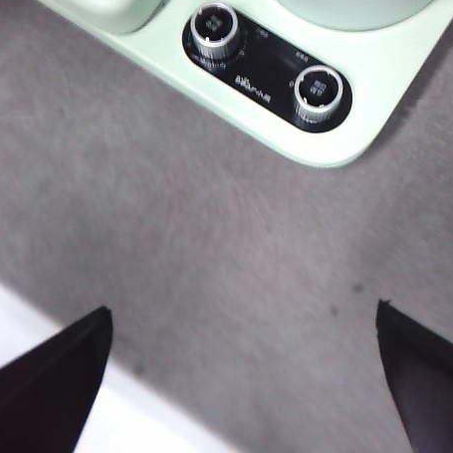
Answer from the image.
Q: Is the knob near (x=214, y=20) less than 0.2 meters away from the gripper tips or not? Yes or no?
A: No
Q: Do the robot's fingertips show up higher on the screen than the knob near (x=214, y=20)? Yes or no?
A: No
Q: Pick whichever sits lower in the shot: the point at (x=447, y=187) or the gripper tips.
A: The gripper tips
